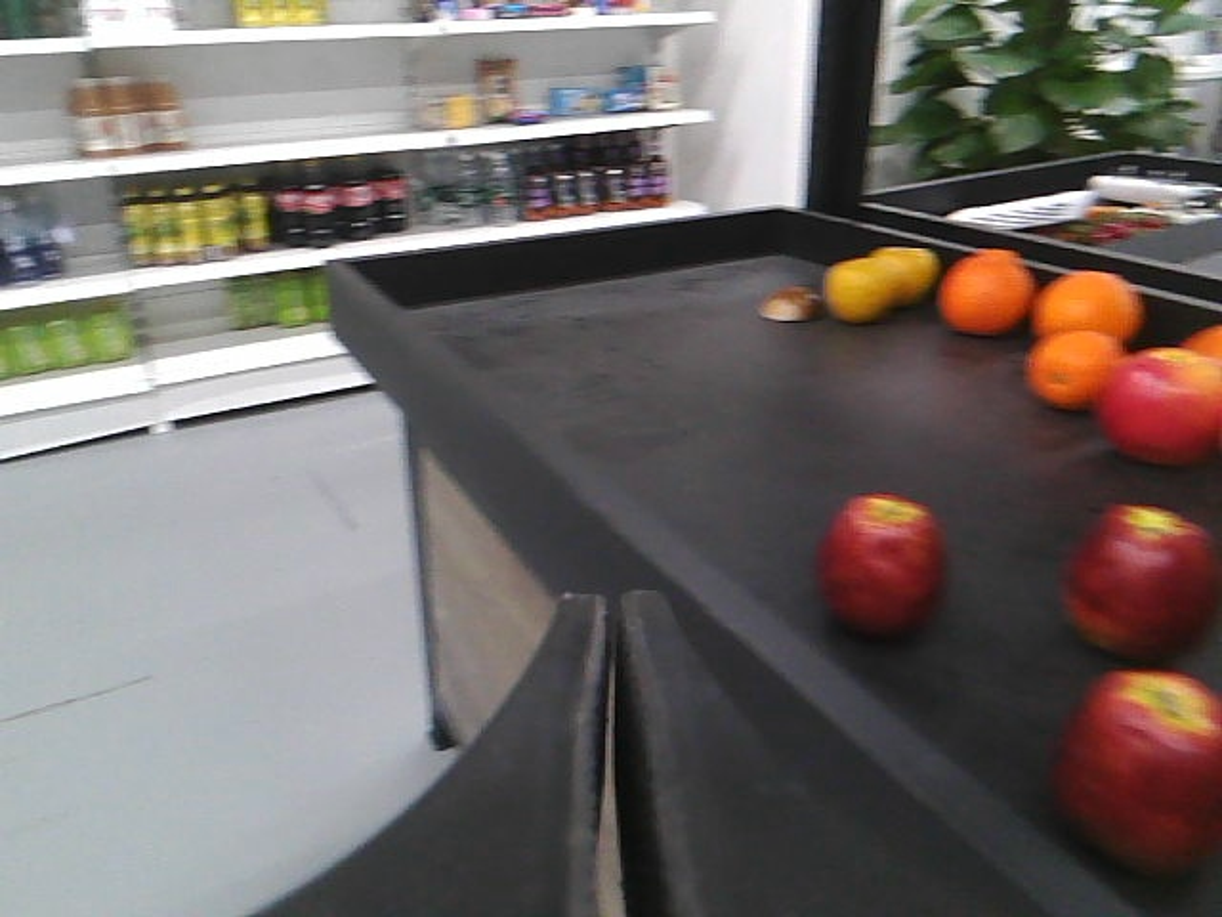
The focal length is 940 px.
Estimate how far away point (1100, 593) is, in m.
0.521
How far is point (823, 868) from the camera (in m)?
0.064
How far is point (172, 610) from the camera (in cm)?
182.5
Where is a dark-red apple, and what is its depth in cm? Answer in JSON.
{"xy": [881, 564], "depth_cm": 52.5}
